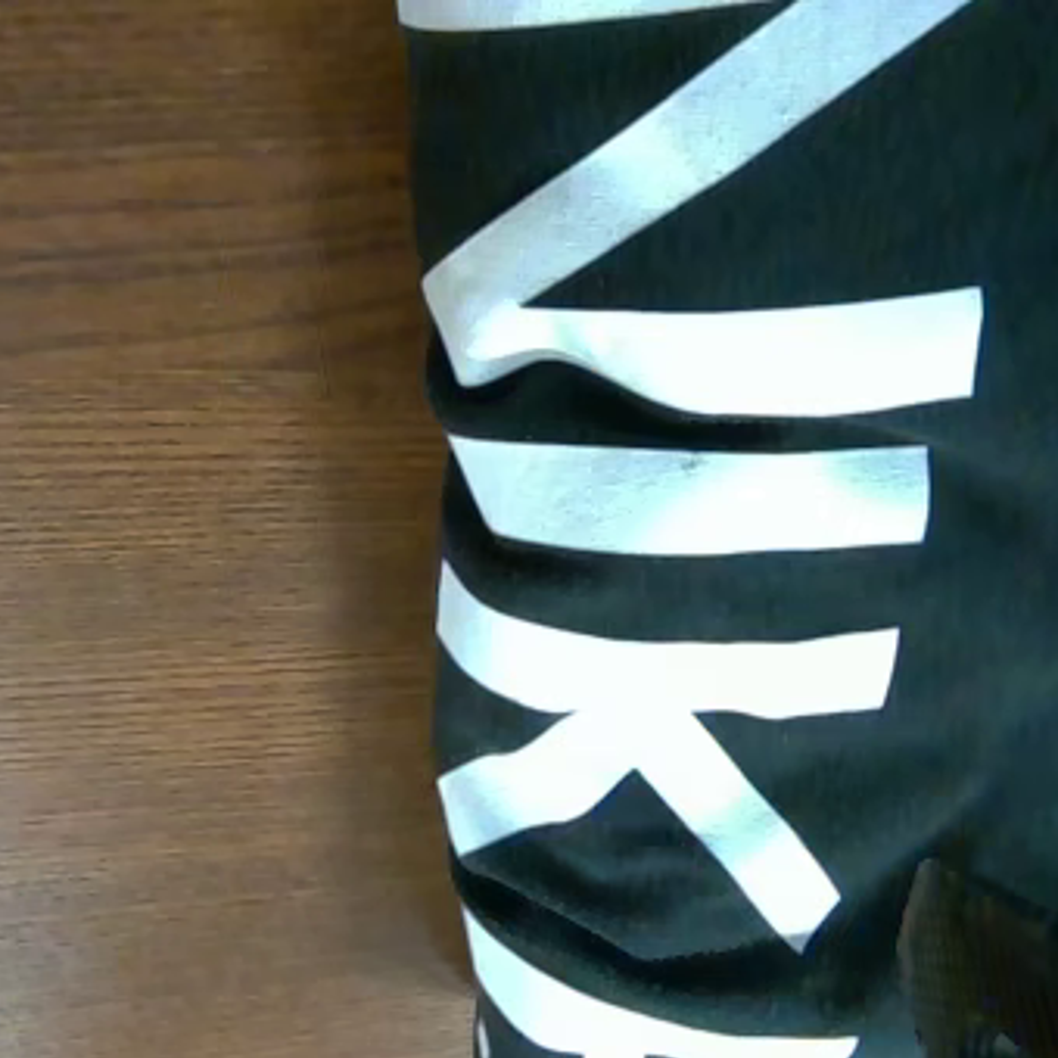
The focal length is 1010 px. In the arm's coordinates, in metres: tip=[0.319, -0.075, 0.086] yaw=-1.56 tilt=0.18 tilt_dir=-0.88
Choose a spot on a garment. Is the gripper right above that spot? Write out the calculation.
Garment: at (919, 278)
Going straight down, the gripper lands at: (342, 566)
Offset right in the picture ~ 0.071 m
Offset up in the picture ~ 0.055 m
Picture right, in the arm's axes = (cos(yaw), sin(yaw)) = (cos(-1.56), sin(-1.56)) = (0.011, -1.000)
Picture up, in the arm's axes = (-sin(yaw), cos(yaw)) = (1.000, 0.011)
Move = offset right * picture right + offset up * picture up = 0.071 * (0.011, -1.000) + 0.055 * (1.000, 0.011) = (0.056, -0.070) m
New position = tip + move = (0.319, -0.075) + (0.056, -0.070) = (0.375, -0.145) m
Distance to move = sqrt(0.056**2 + (-0.070)**2) = 0.090 m
Lined up (within 0.02 m)? 0.090 >= 0.02, so no
